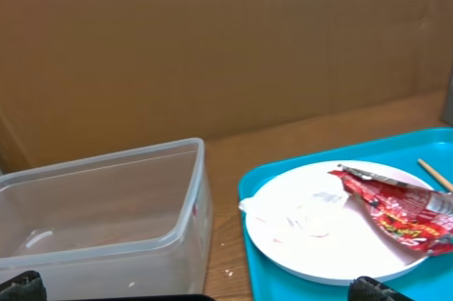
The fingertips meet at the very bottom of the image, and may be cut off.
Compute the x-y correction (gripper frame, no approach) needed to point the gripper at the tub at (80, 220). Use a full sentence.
In the gripper's frame, pointing the fingers straight at the tub at (80, 220) calls for a shift of 17.4 centimetres left and 19.2 centimetres down.
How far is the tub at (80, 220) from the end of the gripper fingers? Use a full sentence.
The distance separating the tub from the fingertips is 41.1 centimetres.
